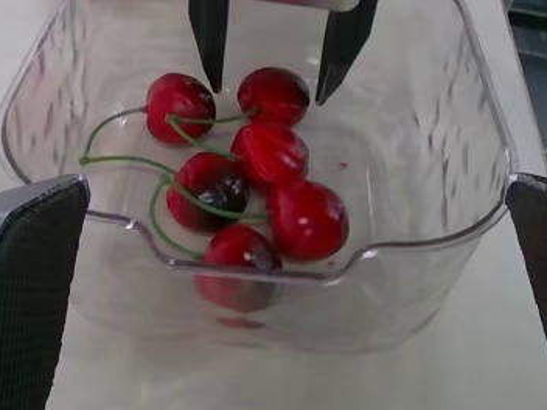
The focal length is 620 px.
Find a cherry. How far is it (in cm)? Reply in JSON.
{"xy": [308, 218], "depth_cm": 21.7}
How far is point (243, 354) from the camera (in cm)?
20.4
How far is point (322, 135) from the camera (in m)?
0.28
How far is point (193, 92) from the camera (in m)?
0.26
